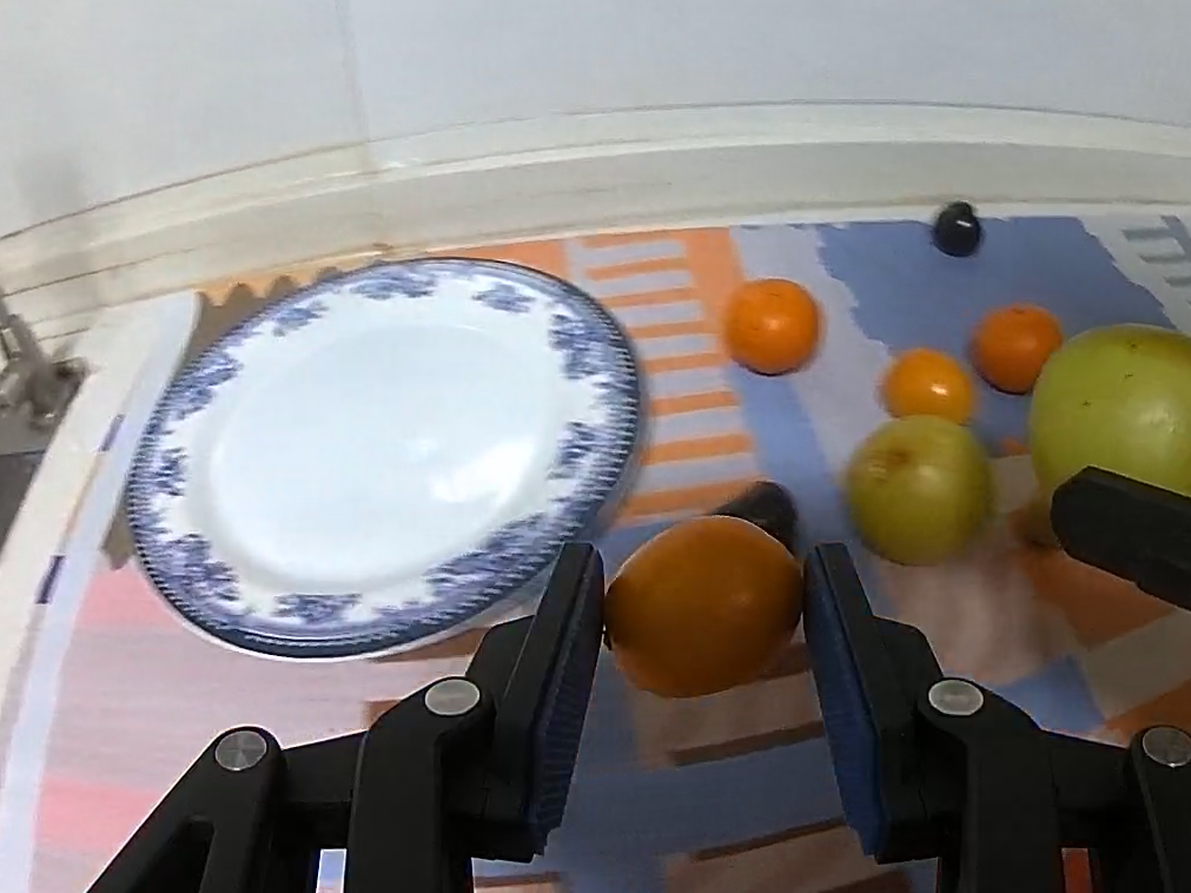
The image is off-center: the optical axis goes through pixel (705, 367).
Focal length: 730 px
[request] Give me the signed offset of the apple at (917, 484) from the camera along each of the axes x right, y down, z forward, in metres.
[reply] 0.063, 0.032, 0.206
